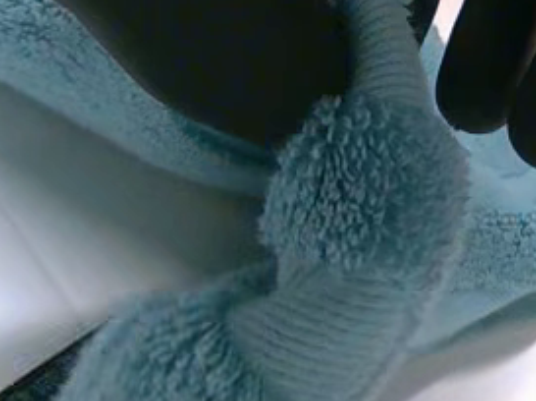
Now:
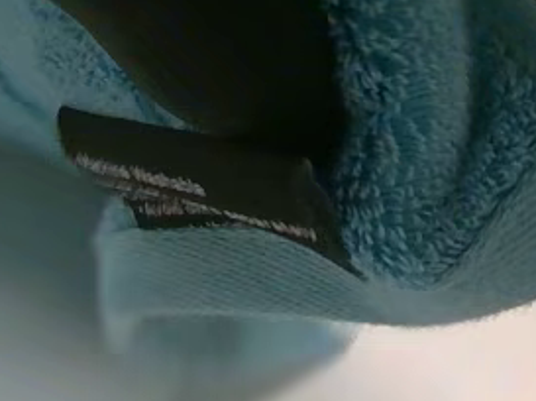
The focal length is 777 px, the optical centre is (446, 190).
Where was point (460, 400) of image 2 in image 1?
out of view
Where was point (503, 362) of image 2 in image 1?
out of view
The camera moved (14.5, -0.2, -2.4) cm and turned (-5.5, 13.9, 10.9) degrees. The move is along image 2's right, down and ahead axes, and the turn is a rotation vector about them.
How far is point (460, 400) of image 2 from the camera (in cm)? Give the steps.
Match in image 1: out of view, so can't triangulate
Depth ≈ 45.3 cm
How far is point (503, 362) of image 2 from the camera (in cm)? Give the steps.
Match in image 1: out of view, so can't triangulate
Depth ≈ 51.8 cm
